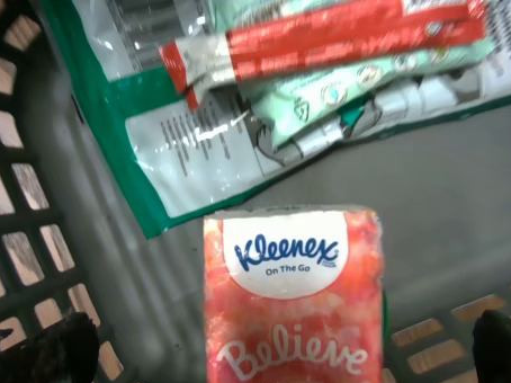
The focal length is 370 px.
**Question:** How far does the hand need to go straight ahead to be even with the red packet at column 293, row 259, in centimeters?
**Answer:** about 1.6cm

